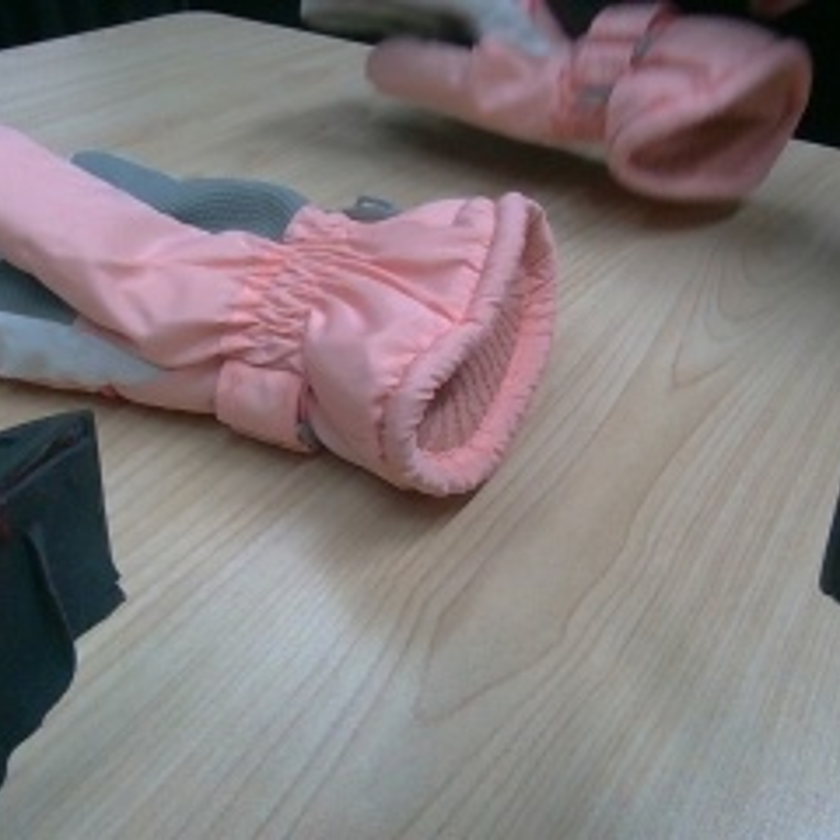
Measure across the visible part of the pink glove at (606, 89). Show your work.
Real size ≈ 17.3 cm
Edge pixels: (382, 43), (794, 129)
Size in pixels = √((794 - 382)² + (129 - 43)²) = 421 px
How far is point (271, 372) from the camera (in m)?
0.177
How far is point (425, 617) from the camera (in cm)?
15.6
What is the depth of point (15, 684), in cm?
7.4
